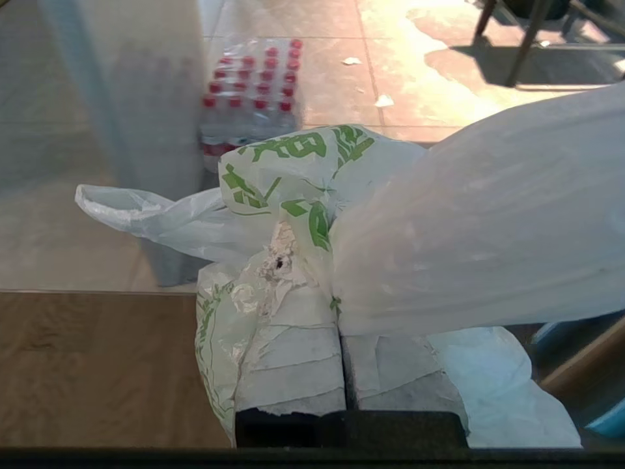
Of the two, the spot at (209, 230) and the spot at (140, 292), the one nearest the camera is the spot at (209, 230).
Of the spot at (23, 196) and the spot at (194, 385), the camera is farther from the spot at (23, 196).
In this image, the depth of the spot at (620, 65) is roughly 164 cm.
